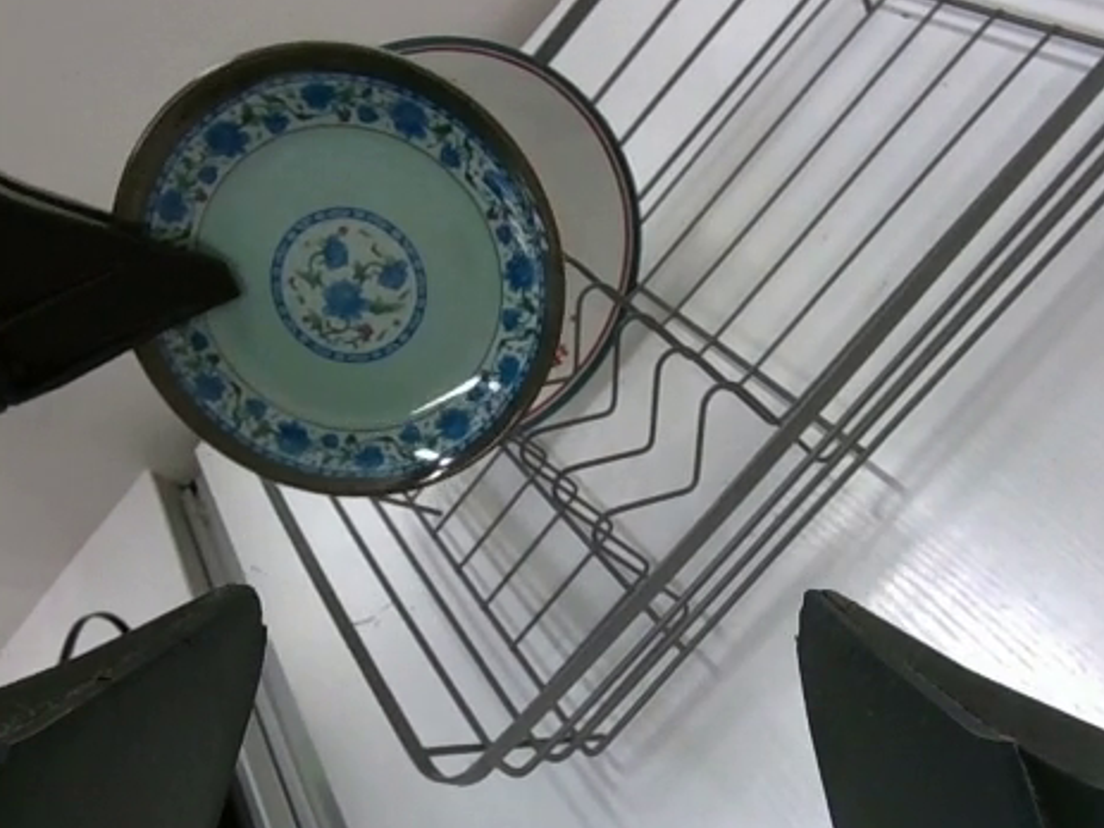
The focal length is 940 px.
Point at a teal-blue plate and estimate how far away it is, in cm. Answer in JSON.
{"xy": [380, 220], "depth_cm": 31.5}
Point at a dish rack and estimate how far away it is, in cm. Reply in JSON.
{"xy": [871, 149], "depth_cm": 45.4}
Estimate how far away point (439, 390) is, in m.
0.339
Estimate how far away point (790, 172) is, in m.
0.477
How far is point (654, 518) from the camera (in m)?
0.452
